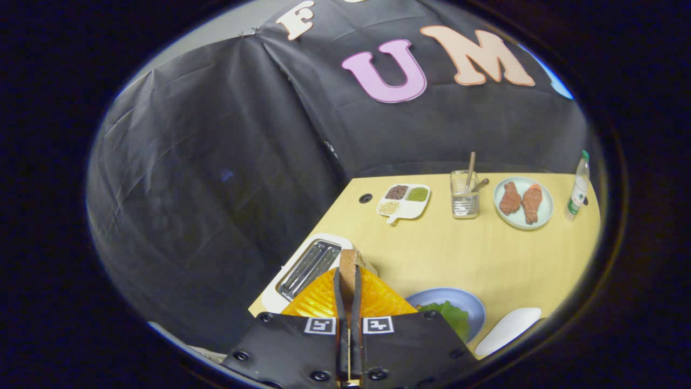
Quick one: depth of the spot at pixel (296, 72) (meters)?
From the lens, the spot at pixel (296, 72) is about 0.634 meters away.
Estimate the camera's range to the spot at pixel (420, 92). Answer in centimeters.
The spot at pixel (420, 92) sits 49.4 centimeters from the camera.
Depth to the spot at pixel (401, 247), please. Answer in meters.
The spot at pixel (401, 247) is at a depth of 0.427 meters.
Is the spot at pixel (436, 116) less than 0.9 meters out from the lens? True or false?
true
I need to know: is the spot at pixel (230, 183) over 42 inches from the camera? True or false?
false
